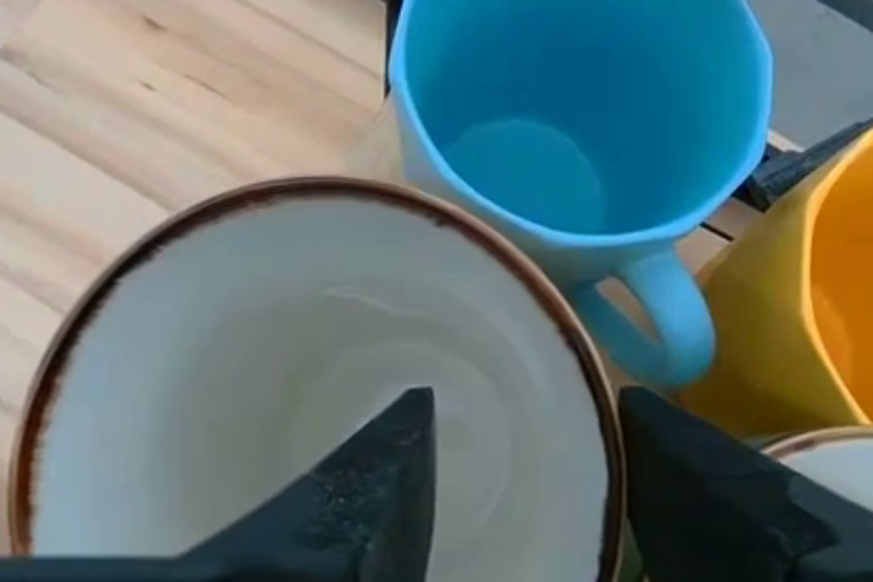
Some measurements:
For an observer way out past the brown-rimmed white mug at pixel column 296, row 408 and the light blue mug at pixel column 570, row 104, facing the camera, which would be the background object, the light blue mug at pixel column 570, row 104 or the brown-rimmed white mug at pixel column 296, row 408?
the brown-rimmed white mug
For a person standing opposite the camera and facing it, which side of the light blue mug at pixel column 570, row 104 is the brown-rimmed white mug at pixel column 296, row 408 on from their point of view, left or right?
right
A helper must lay a rope straight from the camera to one object. Which requires the longest rope, the brown-rimmed white mug at pixel column 296, row 408 or the light blue mug at pixel column 570, row 104?
the light blue mug
After releasing the light blue mug at pixel column 570, row 104, which way in the camera image should the wrist move to get to the brown-rimmed white mug at pixel column 296, row 408, left or right?
left
